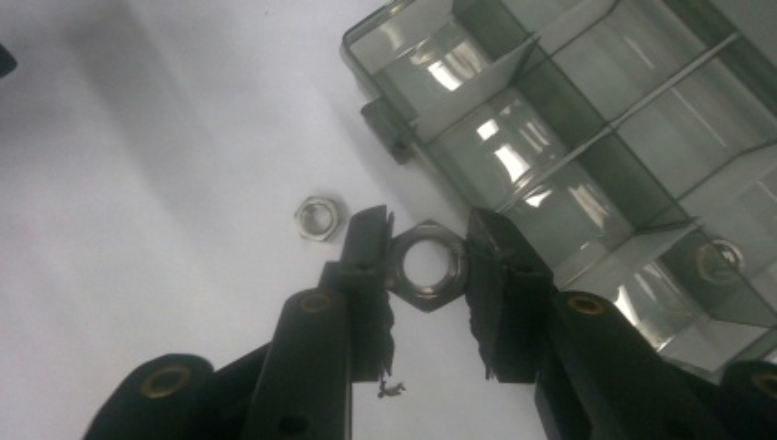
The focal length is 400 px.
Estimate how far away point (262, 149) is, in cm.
20.6
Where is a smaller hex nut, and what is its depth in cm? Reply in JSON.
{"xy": [317, 219], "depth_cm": 19.9}
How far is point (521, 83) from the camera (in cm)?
19.3
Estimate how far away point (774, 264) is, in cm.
18.1
